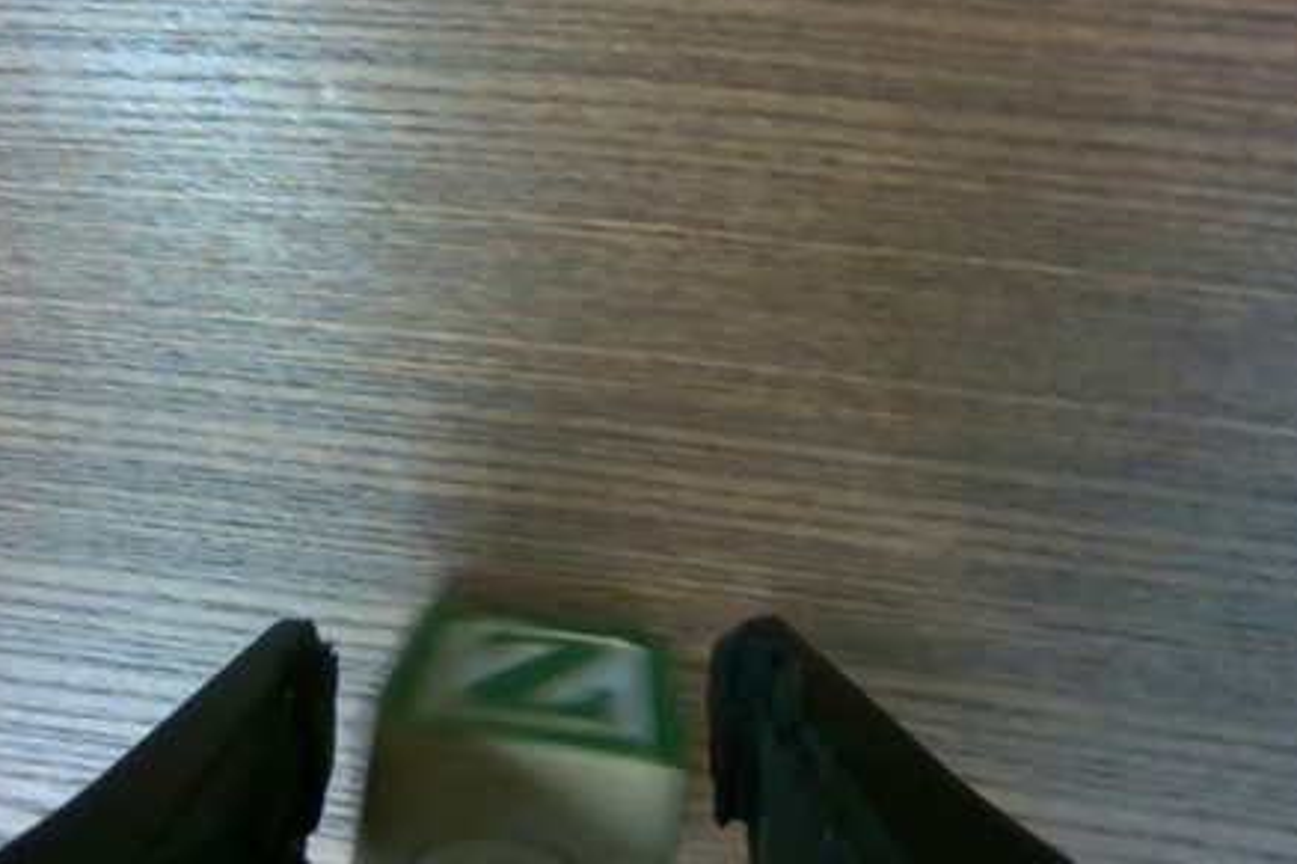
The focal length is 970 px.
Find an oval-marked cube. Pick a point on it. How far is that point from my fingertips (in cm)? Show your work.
Where the fingertips would meet: at (529, 673), depth ~ 9.5 cm
Oval-marked cube: at (529, 746), depth ~ 8.9 cm
Ahead = object depth - fingertip depth = 8.9 - 9.5 = -0.6 cm
Right of the fingertips ~ 0.0 cm
Down from the fingertips ~ 0.5 cm
Total distance = sqrt(ahead**2 + right**2 + down**2) = sqrt((-0.6)**2 + 0.0**2 + 0.5**2) = 0.8 cm
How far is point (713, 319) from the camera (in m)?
0.114
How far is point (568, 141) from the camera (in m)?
0.114
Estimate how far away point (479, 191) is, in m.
0.116
